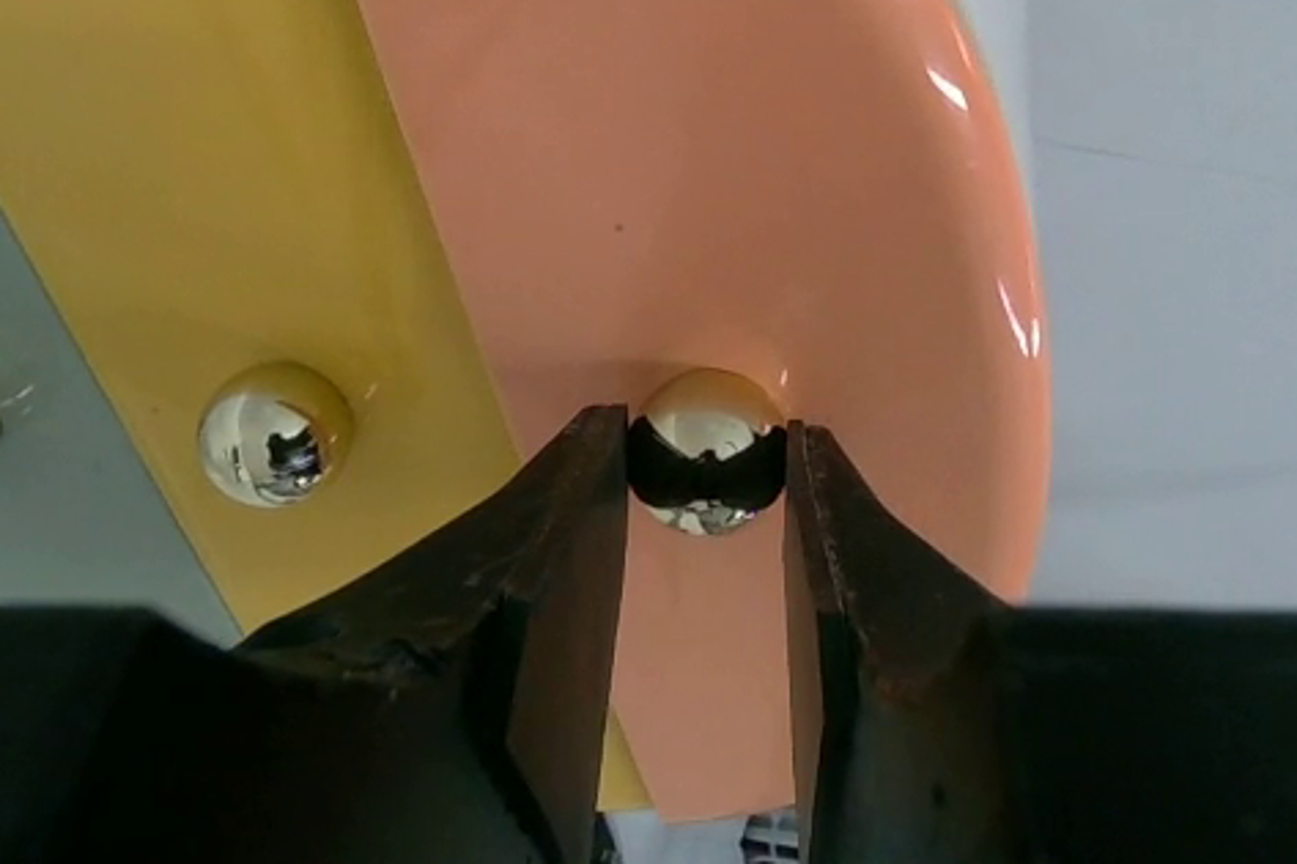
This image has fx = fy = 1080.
Q: open gripper how much for the gold knob near (272,434)?
(a) 0.023 metres (b) 0.043 metres (c) 0.083 metres
A: (a)
Q: What's the distance to the gold knob near (272,434) from the camera position?
(a) 0.165 metres (b) 0.234 metres
A: (a)
